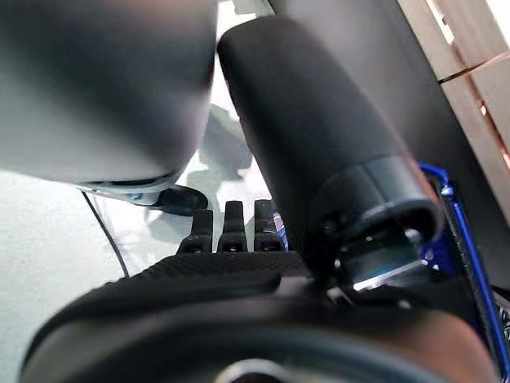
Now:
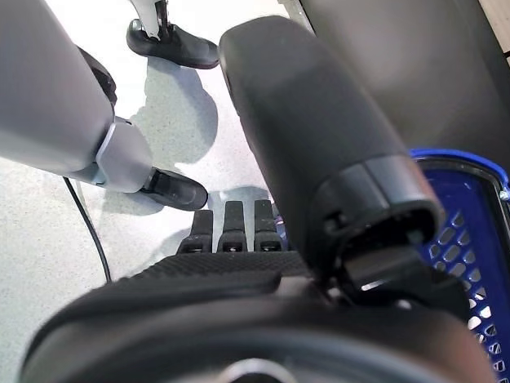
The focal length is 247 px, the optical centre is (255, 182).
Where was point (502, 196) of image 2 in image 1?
[443, 192]
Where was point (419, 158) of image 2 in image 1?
hidden
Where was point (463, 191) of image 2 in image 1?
hidden
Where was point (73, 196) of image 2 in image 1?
[92, 210]
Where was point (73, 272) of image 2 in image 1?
[99, 275]
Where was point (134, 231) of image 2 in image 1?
[147, 236]
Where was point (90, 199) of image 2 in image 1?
[106, 212]
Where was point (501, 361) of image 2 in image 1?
hidden
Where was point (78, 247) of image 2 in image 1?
[101, 253]
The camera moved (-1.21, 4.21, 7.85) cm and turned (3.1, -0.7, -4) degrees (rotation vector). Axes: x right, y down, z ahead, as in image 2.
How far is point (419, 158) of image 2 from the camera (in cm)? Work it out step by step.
Match in image 1: hidden, so can't triangulate
Depth by eye ≈ 26.7 cm
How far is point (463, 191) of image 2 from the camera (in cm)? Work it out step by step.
Match in image 1: hidden, so can't triangulate
Depth by eye ≈ 33.7 cm
